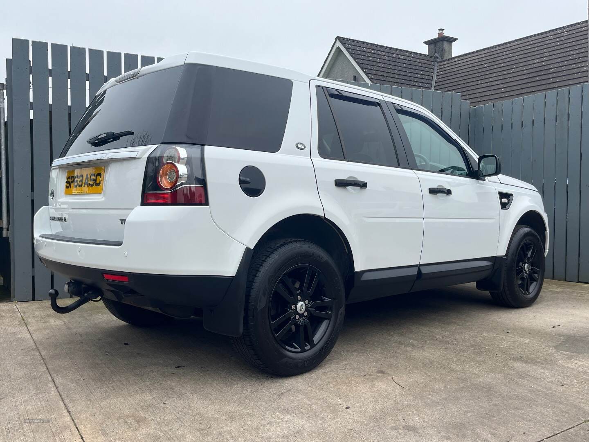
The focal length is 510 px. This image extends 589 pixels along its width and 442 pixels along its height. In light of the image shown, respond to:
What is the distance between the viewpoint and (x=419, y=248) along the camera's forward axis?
3.70m

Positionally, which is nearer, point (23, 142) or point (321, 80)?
point (321, 80)

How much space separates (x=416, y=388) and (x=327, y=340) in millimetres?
586

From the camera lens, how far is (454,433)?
89.6 inches

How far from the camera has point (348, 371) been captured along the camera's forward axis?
3.06m

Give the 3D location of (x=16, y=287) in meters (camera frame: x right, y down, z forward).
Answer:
(-2.77, 0.66, 5.08)

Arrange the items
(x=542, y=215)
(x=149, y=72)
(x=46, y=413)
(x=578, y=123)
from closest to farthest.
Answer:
(x=46, y=413), (x=149, y=72), (x=542, y=215), (x=578, y=123)

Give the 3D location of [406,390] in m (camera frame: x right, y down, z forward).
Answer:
(0.61, 0.92, 2.77)

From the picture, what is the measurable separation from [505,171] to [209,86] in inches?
228

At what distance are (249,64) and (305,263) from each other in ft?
3.96

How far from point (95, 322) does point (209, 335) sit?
1.14m

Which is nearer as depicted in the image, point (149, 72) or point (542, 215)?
point (149, 72)

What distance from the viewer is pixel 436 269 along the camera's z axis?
12.7 ft

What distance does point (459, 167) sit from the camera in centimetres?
428

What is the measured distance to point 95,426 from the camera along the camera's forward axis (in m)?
2.32

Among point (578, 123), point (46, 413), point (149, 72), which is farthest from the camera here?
point (578, 123)

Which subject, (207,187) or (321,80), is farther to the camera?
(321,80)

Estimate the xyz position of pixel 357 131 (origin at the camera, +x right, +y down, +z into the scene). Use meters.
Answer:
(0.43, -0.62, 3.50)

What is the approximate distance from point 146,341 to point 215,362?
0.78m

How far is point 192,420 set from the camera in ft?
7.82

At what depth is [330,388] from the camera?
279 centimetres

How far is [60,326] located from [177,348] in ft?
4.18

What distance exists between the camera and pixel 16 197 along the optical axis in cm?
508
